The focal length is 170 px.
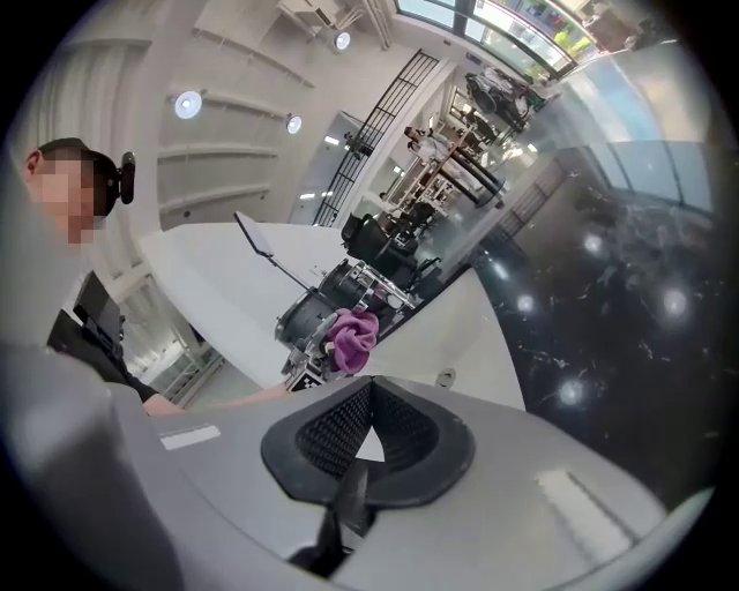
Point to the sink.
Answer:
[475, 329]

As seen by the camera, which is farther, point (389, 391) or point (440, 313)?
point (440, 313)

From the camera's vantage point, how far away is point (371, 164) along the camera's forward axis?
447.0cm

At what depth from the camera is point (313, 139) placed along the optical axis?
159.09 inches

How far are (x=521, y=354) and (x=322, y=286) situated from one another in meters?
2.082

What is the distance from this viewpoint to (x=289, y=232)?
122.32 inches

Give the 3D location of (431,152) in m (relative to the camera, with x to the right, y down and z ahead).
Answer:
(0.823, -1.912, 1.979)

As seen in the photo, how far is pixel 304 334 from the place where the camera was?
4.418 ft

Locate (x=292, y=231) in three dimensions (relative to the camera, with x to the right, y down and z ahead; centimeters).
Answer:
(-156.0, -117.8, 318.6)

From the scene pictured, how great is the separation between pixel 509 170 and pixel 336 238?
130.84 inches

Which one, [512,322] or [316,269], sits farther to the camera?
[316,269]

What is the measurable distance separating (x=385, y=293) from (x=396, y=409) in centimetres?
38.9

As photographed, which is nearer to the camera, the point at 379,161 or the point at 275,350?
the point at 275,350

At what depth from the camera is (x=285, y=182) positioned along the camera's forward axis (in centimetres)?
483.0

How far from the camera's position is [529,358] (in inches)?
4.15

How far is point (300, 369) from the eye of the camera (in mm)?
279

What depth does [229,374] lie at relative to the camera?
2645mm

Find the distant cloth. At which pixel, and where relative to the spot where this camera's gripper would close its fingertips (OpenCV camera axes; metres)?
[350,341], offset (-0.031, 0.036, 0.196)

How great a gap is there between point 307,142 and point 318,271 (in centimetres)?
458.9
